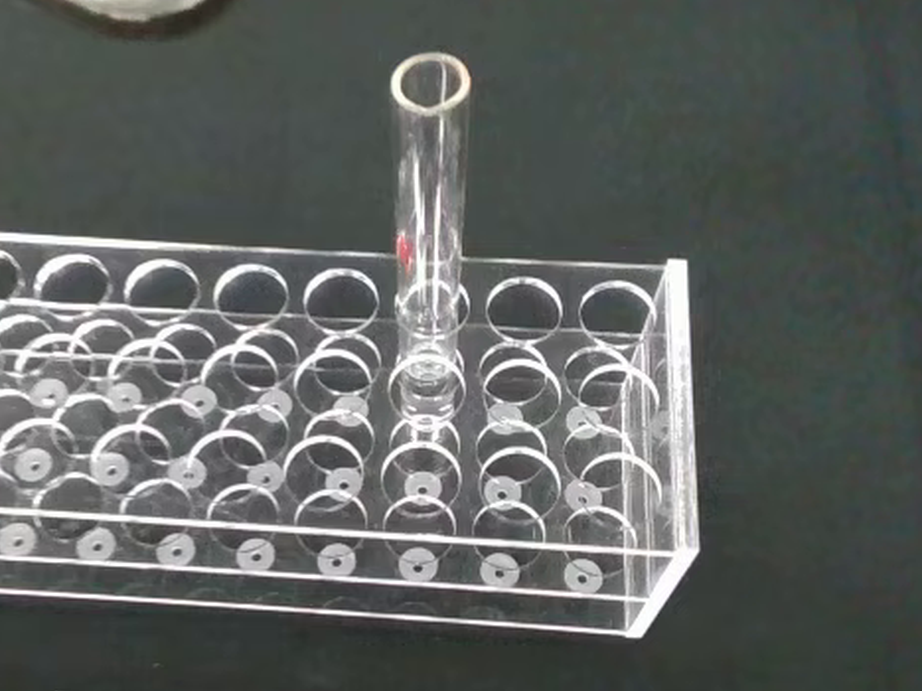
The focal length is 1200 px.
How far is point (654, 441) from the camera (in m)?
0.313
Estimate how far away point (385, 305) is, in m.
0.377
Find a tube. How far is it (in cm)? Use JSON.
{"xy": [431, 83], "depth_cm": 25.4}
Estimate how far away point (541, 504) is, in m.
0.362
